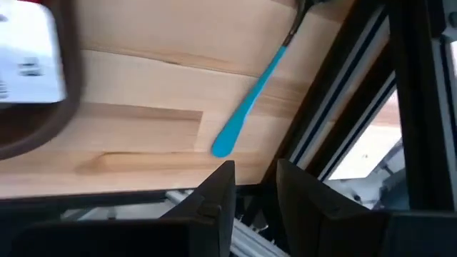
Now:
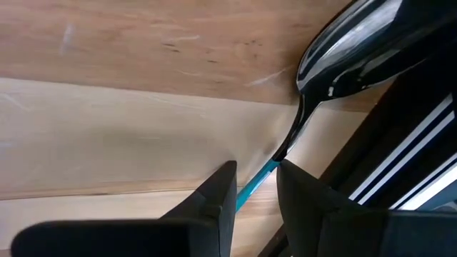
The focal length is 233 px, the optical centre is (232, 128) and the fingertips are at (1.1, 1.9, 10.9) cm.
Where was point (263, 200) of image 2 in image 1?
[275, 95]
